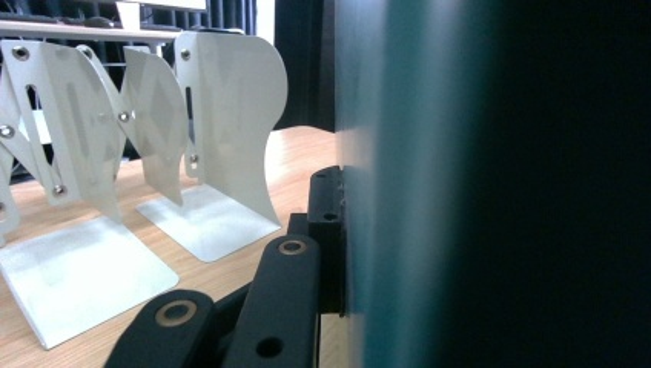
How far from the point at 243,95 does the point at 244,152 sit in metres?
0.057

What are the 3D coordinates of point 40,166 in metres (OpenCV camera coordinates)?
(-0.237, -0.015, 0.276)

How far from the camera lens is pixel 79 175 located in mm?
294

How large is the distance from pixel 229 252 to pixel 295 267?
0.232 metres

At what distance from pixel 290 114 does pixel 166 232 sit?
1351 millimetres

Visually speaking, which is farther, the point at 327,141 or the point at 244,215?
the point at 327,141

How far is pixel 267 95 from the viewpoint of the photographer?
0.296 m

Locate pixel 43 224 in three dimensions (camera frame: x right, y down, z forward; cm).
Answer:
(-26.0, 3.7, 30.5)

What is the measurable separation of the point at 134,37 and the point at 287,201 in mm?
1292

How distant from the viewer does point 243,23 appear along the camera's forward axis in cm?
223.5

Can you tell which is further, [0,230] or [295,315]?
[0,230]

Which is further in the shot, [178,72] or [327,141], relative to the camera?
[327,141]

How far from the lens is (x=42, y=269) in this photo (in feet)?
0.822

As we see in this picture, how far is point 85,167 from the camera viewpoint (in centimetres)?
28.1

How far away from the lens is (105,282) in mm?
244

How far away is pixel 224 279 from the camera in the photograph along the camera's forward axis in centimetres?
25.8

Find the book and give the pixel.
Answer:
(429, 184)

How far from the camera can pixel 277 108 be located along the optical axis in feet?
0.962
